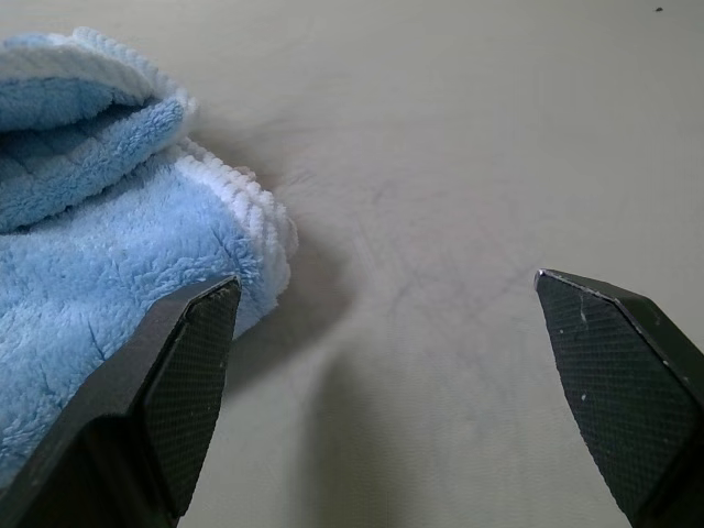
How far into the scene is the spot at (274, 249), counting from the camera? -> Approximately 0.101m
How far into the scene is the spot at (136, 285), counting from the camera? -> Approximately 0.087m
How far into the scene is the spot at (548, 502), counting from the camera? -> Approximately 0.094m
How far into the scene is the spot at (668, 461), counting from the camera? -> Approximately 0.061m
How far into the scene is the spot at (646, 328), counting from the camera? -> Approximately 0.066m
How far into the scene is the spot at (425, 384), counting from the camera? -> Approximately 0.113m
